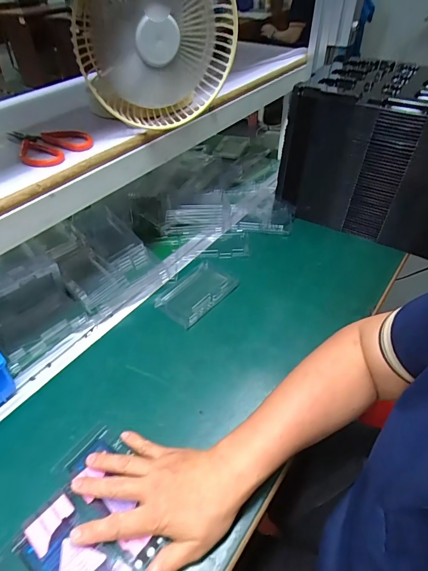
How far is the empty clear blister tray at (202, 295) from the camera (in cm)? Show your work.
Edge pixels: (169, 317), (223, 271)
Physical span ≈ 11.5 cm
Span in the image = sqrt((223 - 169)^2 + (317 - 271)^2) = 71 px
Focal length ≈ 360 px
Depth = focal length * physical span / span in the image = 360 * 11.5 / 71 = 58.3 cm
